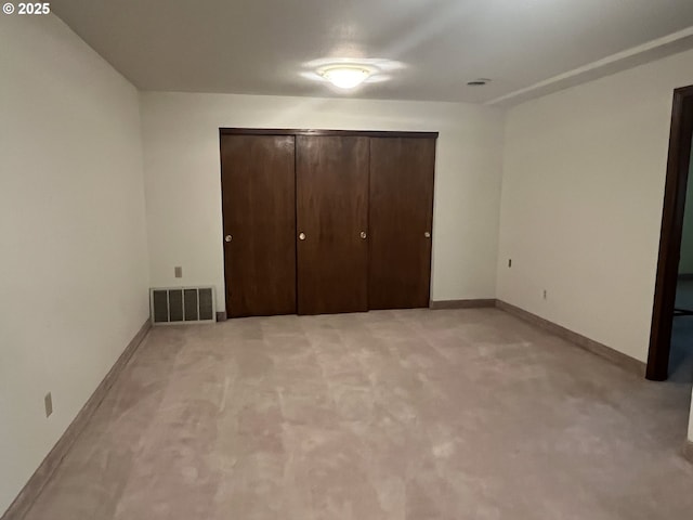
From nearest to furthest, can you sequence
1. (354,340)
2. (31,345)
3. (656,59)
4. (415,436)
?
1. (31,345)
2. (415,436)
3. (656,59)
4. (354,340)

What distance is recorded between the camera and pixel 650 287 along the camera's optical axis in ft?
11.9

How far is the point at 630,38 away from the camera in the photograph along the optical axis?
298 cm

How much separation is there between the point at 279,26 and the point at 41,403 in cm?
234

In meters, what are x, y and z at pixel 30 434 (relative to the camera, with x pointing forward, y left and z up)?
(2.22, 1.45, -0.80)

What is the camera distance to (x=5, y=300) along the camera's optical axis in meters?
2.02

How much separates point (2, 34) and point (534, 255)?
4596 mm

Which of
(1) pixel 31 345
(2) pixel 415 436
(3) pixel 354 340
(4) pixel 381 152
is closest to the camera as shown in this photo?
(1) pixel 31 345

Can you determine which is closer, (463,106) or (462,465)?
(462,465)

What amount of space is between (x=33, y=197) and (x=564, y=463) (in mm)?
2958

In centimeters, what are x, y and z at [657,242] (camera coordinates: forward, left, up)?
(354, -227, 13)

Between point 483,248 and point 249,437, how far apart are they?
3.80 metres

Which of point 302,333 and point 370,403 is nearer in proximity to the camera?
point 370,403

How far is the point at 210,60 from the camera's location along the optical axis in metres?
3.52

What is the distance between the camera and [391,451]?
8.61 ft

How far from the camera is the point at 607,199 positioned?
3994 mm

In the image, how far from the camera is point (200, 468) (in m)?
2.46

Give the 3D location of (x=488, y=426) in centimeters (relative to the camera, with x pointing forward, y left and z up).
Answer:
(291, -85, -100)

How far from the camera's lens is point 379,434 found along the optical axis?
2795 mm

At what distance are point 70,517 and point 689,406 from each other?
3.60 meters

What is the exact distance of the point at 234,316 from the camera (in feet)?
17.2

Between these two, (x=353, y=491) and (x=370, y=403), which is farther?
(x=370, y=403)

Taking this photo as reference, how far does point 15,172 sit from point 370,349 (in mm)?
2938
